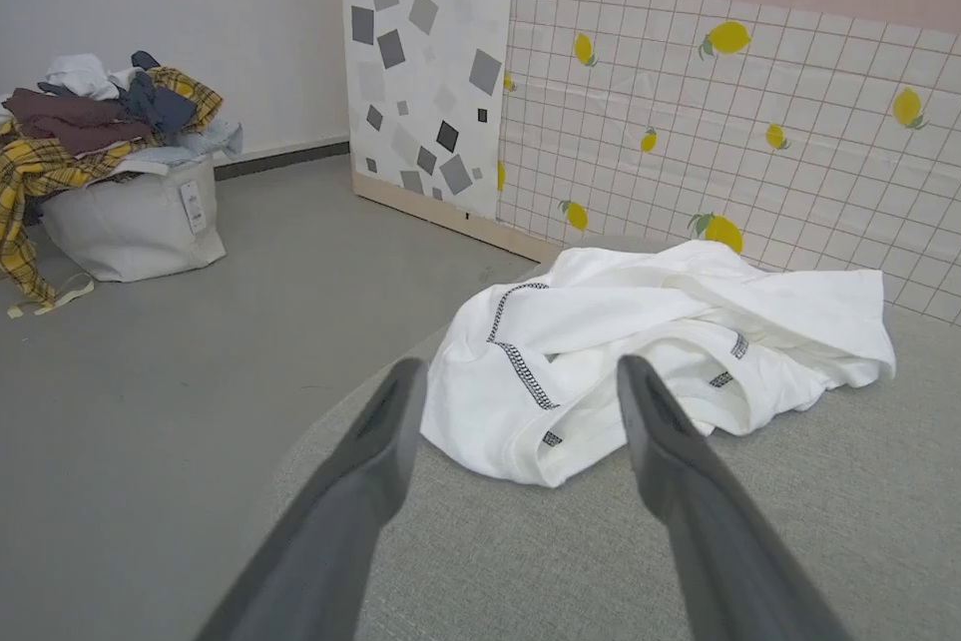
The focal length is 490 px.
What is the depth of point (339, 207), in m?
1.51
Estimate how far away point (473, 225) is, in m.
1.36
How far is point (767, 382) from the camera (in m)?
0.31
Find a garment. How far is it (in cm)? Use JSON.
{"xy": [754, 336], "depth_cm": 33.6}
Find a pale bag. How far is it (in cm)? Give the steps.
Location: (134, 229)
Edge pixels: (125, 183), (147, 277)
Size in pixels = sqrt((147 - 125)^2 + (277 - 183)^2) = 97 px
Real size ≈ 20.8 cm
Distance = focal length * real size / size in pixels = 490 * 20.8 / 97 = 105.1 cm
